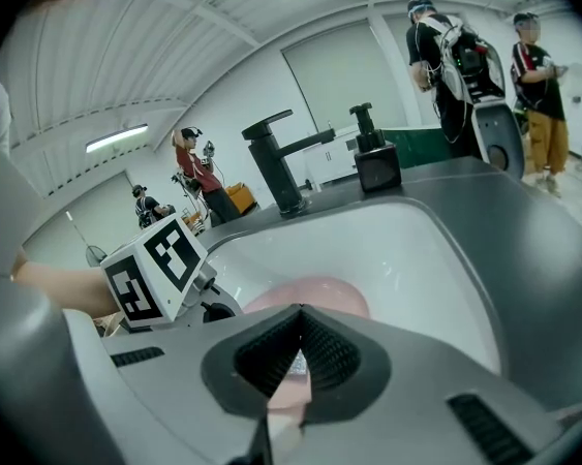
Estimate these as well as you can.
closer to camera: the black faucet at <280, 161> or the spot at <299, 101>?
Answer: black faucet at <280, 161>
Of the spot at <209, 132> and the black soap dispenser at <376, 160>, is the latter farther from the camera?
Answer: no
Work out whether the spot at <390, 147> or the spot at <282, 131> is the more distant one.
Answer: spot at <282, 131>
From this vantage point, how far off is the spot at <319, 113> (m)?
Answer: 2.24
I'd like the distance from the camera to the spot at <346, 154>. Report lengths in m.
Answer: 2.04
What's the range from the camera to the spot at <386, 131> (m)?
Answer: 1.66
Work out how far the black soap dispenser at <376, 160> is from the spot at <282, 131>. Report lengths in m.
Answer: 2.91
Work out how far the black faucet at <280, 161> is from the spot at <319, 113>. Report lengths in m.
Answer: 2.78
